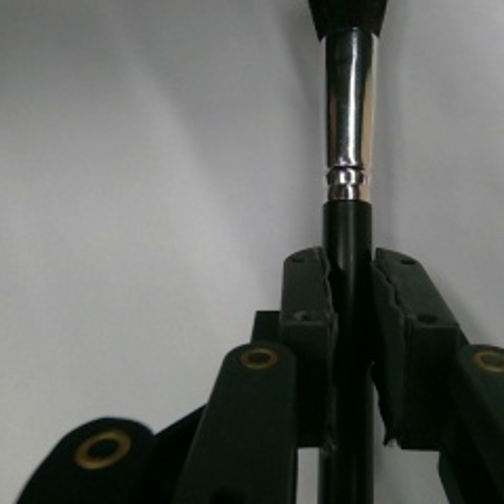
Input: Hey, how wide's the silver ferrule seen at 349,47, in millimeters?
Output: Around 10 millimeters.
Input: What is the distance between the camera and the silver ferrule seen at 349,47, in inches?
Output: Around 3.9 inches.
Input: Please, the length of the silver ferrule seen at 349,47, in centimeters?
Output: Around 3.7 centimeters.
